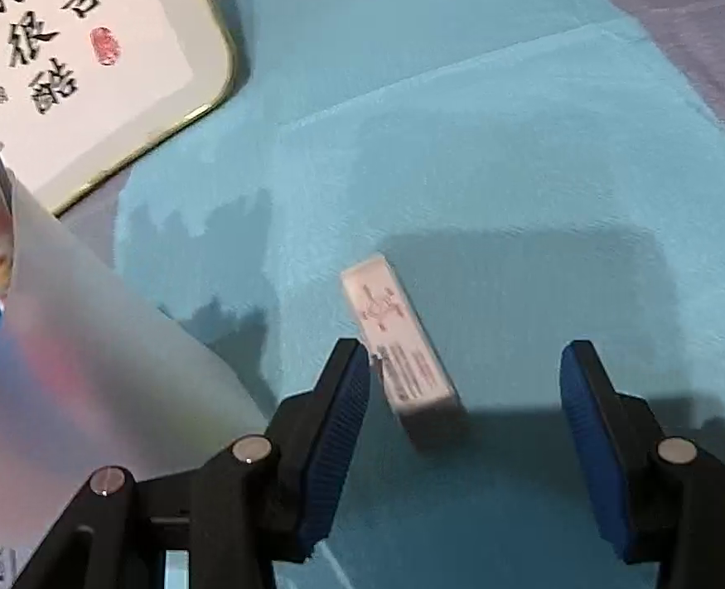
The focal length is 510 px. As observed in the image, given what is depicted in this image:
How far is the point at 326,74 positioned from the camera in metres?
0.22

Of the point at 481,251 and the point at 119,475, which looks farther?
the point at 481,251

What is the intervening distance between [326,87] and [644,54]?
140 millimetres

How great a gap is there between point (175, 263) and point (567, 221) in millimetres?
146

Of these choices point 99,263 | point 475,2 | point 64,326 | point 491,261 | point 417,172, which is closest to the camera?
point 64,326

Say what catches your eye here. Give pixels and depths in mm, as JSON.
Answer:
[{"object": "teal cloth", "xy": [553, 181], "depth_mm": 154}, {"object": "white eraser", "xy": [401, 346], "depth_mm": 135}, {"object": "frosted pen cup", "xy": [79, 372], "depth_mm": 79}]

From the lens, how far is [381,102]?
19.8 cm

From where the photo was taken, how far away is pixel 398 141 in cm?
18.4

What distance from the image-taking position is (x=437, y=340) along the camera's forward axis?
14.3cm

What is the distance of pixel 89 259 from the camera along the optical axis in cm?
9.9

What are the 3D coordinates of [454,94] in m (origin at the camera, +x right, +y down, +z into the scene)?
(0.035, -0.079, 0.187)

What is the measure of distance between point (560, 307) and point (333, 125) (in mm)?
119

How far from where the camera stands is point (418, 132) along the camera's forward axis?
18.3 cm

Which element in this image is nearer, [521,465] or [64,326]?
[64,326]

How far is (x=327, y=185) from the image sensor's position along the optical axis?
185mm

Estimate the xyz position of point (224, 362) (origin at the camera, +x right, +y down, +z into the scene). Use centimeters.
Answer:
(-4.5, 2.2, 15.9)

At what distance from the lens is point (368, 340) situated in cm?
13.9

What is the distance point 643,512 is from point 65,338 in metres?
0.10
